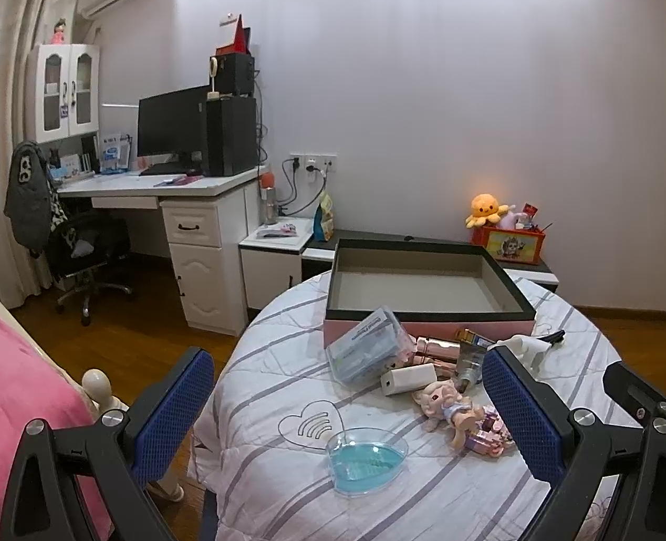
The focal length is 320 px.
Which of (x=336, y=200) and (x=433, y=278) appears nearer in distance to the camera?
(x=433, y=278)

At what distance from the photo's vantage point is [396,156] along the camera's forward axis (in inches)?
58.56

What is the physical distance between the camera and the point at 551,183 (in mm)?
1344

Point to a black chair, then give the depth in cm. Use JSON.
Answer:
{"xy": [113, 240], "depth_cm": 159.3}

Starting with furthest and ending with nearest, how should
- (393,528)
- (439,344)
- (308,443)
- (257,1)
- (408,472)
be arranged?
(257,1) → (439,344) → (308,443) → (408,472) → (393,528)

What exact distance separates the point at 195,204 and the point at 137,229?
3.930ft

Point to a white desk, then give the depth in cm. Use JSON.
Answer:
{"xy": [185, 203], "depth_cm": 122.9}

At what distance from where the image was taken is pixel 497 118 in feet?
4.23

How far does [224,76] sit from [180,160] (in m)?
0.62

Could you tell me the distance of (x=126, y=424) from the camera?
0.07 meters

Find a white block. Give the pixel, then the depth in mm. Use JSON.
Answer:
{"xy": [408, 376], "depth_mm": 313}

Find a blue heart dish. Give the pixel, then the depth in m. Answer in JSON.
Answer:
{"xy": [365, 459], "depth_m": 0.254}

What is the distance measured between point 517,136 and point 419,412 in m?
1.51

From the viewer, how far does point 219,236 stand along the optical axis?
1.27 meters

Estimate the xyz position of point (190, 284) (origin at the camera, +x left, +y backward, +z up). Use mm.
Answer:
(664, -1415, -70)

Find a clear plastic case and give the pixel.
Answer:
(368,345)

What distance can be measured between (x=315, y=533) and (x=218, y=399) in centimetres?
19.7

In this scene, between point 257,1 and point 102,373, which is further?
point 257,1

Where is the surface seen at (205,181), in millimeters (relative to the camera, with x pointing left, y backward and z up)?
(556, -1290, 379)

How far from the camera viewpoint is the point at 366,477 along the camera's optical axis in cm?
23.6

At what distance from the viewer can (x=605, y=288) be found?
1474 mm

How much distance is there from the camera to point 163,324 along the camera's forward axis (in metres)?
1.55
